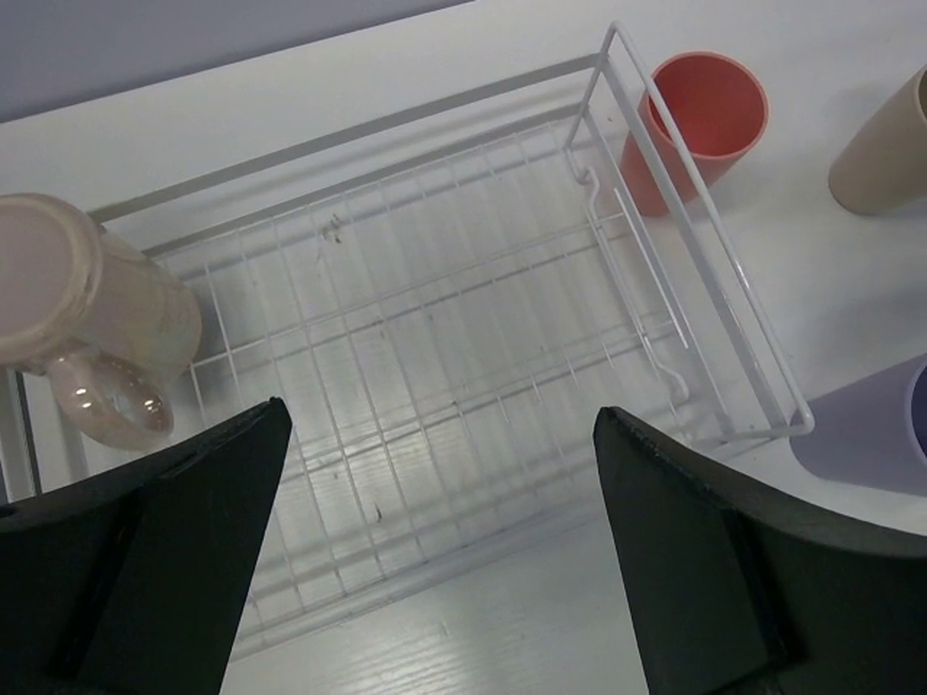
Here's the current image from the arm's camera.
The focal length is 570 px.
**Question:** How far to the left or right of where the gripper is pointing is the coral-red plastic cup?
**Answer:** 17.6cm right

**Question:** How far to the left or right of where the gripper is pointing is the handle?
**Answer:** 17.4cm left

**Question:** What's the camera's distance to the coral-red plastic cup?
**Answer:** 38.4cm

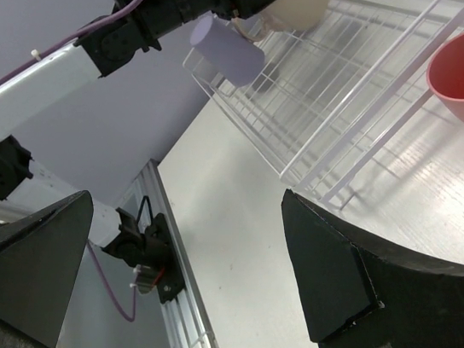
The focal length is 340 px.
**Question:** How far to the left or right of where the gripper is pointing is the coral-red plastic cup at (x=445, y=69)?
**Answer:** 25.4cm right

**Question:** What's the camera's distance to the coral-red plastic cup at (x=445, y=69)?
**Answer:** 33.5cm

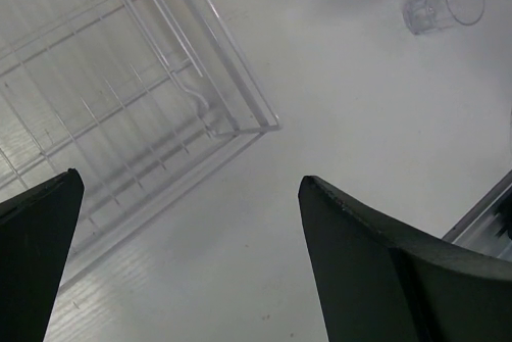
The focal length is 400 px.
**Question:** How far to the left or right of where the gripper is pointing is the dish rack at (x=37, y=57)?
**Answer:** 15.7cm left

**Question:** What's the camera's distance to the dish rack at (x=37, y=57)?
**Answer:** 38.0cm

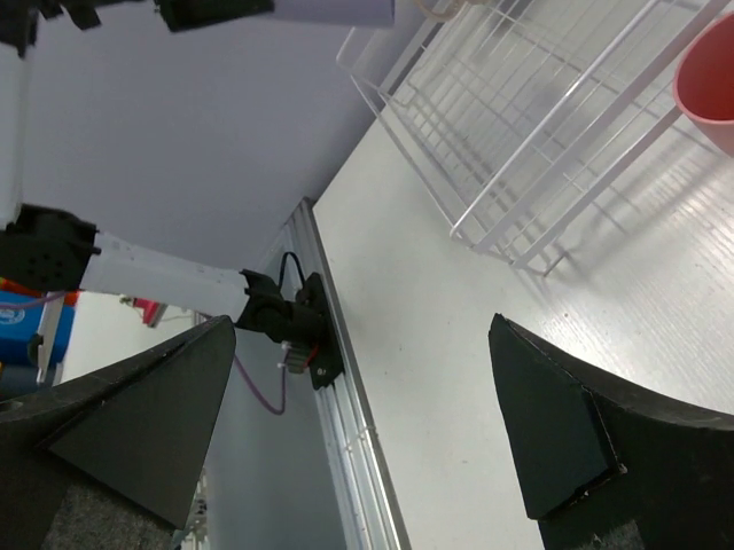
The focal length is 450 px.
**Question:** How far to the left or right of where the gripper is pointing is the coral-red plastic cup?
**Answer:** 21.7cm right

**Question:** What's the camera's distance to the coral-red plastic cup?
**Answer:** 28.9cm

